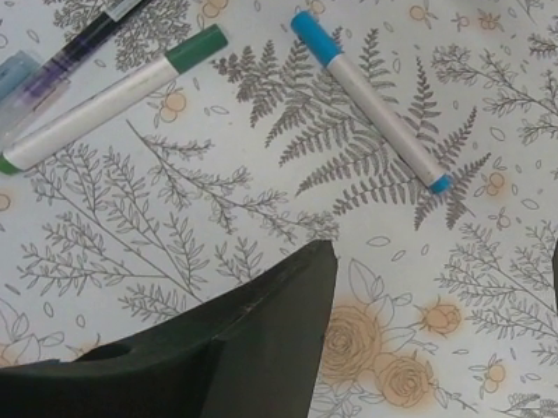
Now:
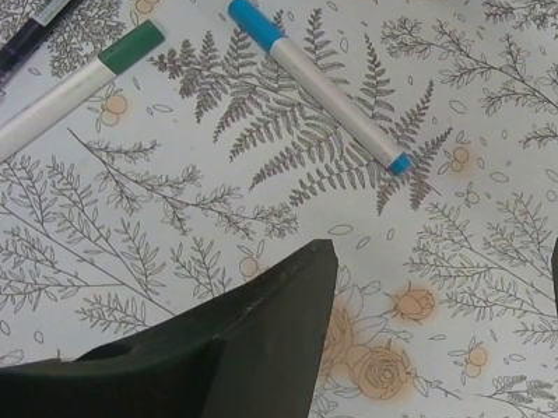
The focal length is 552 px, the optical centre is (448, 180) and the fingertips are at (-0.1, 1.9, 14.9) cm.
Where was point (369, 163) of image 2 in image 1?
[411, 180]
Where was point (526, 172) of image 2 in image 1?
[555, 201]
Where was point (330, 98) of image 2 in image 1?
[381, 115]
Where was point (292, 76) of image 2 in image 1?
[346, 90]
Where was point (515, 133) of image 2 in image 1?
[548, 164]
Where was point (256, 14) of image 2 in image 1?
[317, 29]
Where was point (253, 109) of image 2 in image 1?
[306, 119]
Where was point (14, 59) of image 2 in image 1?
[84, 50]
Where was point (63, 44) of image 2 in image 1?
[130, 39]
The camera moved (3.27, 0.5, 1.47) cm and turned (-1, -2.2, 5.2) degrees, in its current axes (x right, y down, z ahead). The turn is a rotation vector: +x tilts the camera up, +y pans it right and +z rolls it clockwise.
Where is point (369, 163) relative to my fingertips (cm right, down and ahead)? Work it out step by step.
Match in image 1: (411, 180)
Lens distortion: small
Corrected for the turn = (411, 180) rotated by (1, 2.2, -5.2) degrees = (432, 173)
Disparity in x = 432 - 369 = 63 px
Pixels from centre = 432 - 448 = -16 px
Depth = (focal length × move right - pixels from centre × move ahead) / disparity = (552 × 3.27 - (-16) × 1.47) / 63 = (1805.04 - (-23.52)) / 63 = 1828.56 / 63 = 29.0 cm
Right of the camera = (x - centre x) × depth / focal length = (369 - 448) × 29.0 / 552 = -4.2 cm
Down from the camera = (y - centre y) × depth / focal length = (163 - 180) × 29.0 / 552 = -0.9 cm
From the fingertips = (right, down, depth) - fingertips = (-4.2, -0.9, 29.0) - (-0.1, 1.9, 14.9) = (-4.1, -2.8, 14.1) cm
If I closed now, would that point be between the fingertips? no
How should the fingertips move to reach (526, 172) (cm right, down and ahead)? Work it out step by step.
Match in image 1: (555, 201)
Lens distortion: small
Corrected for the turn = (555, 201) rotated by (1, 2.2, -5.2) degrees = (578, 181)
Disparity in x = 578 - 526 = 52 px
Pixels from centre = 578 - 448 = 130 px
Depth = (focal length × move right - pixels from centre × move ahead) / disparity = (552 × 3.27 - 130 × 1.47) / 52 = (1805.04 - 191.1) / 52 = 1613.94 / 52 = 31.0 cm
Right of the camera = (x - centre x) × depth / focal length = (526 - 448) × 31.0 / 552 = 4.4 cm
Down from the camera = (y - centre y) × depth / focal length = (172 - 180) × 31.0 / 552 = -0.4 cm
From the fingertips = (right, down, depth) - fingertips = (4.4, -0.4, 31.0) - (-0.1, 1.9, 14.9) = (4.5, -2.3, 16.1) cm
If I closed now, would that point be between the fingertips? no
